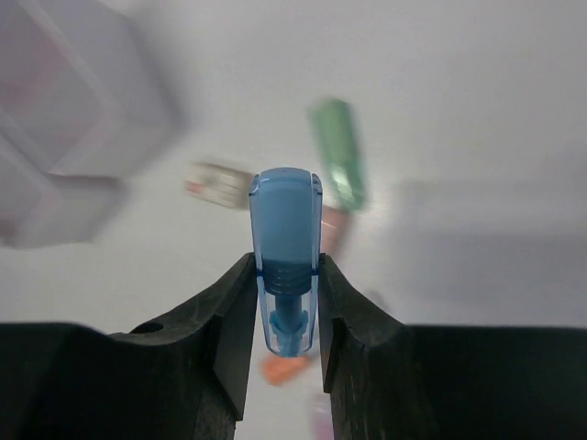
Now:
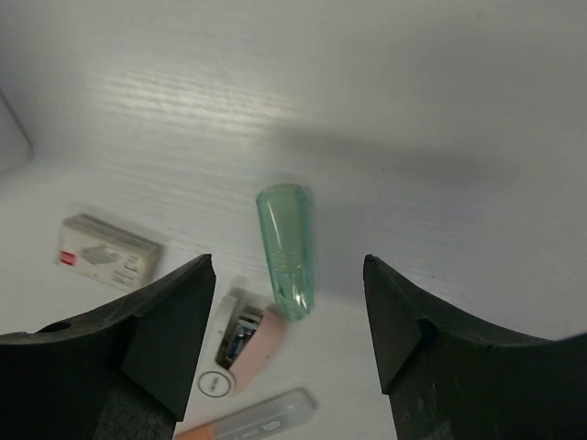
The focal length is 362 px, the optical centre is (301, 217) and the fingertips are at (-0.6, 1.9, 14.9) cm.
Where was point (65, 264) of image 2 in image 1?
[194, 193]
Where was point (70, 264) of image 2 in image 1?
[196, 192]
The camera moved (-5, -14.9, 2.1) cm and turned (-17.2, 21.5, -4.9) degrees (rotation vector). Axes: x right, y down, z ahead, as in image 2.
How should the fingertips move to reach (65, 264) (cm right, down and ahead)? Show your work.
Match in image 1: (194, 193)
Lens distortion: small
Without the rotation = (194, 193) rotated by (17.2, -21.5, 4.9) degrees = (8, 38)
Shift in y = 38 - 264 = -226 px
Pixels from centre = 38 - 217 = -179 px
Depth = (focal length * move down - pixels from centre * move ahead) / shift = (362 * (-14.9) - (-179) * 2.1) / (-226) = (-5393.8 - (-375.9)) / (-226) = -5017.9 / (-226) = 22.2 cm
Right of the camera ≈ -14.7 cm
Down from the camera ≈ 2.9 cm
Offset = (right, down, depth) - fingertips = (-14.7, 2.9, 22.2) - (-0.6, 1.9, 14.9) = (-14.1, 1.0, 7.3) cm
Between the fingers? no
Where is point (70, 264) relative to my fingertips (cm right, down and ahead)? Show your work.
Match in image 1: (196, 192)
Lens distortion: small
Without the rotation = (196, 192) rotated by (17.2, -21.5, 4.9) degrees = (12, 37)
Shift in y = 37 - 264 = -227 px
Pixels from centre = 37 - 217 = -180 px
Depth = (focal length * move down - pixels from centre * move ahead) / shift = (362 * (-14.9) - (-180) * 2.1) / (-227) = (-5393.8 - (-378)) / (-227) = -5015.8 / (-227) = 22.1 cm
Right of the camera ≈ -14.4 cm
Down from the camera ≈ 2.9 cm
Offset = (right, down, depth) - fingertips = (-14.4, 2.9, 22.1) - (-0.6, 1.9, 14.9) = (-13.8, 1.0, 7.2) cm
Between the fingers? no
